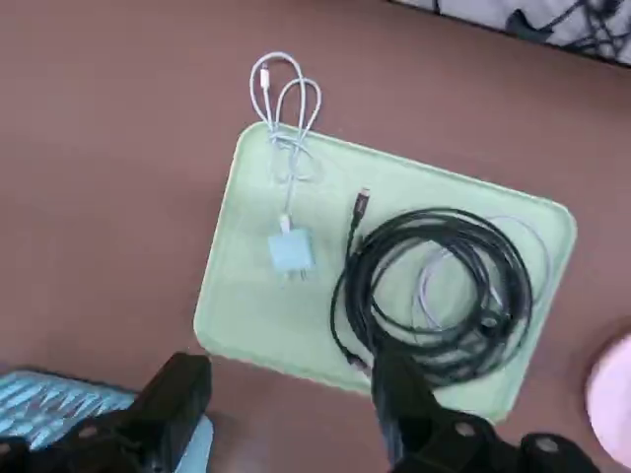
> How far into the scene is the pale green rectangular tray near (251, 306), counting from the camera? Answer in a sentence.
I'd estimate 17.1 in.
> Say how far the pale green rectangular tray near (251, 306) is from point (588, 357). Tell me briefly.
approx 15.4 in
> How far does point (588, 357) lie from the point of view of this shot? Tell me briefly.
17.2 in, roughly.
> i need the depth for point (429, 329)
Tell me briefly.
17.0 in.
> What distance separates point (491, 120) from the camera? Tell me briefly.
Around 15.9 in.
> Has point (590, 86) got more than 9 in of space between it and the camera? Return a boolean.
True
